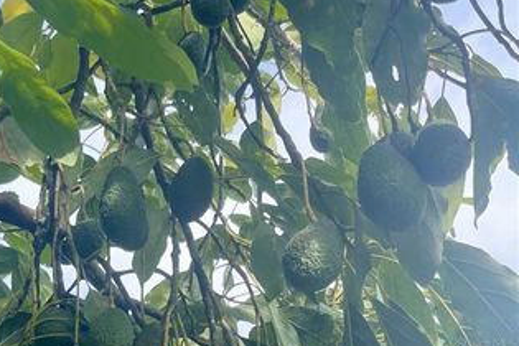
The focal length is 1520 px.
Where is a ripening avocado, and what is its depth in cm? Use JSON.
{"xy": [389, 188], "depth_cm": 146.4}
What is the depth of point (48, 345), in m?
1.653
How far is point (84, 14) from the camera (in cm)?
120.5
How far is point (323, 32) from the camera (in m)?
1.389
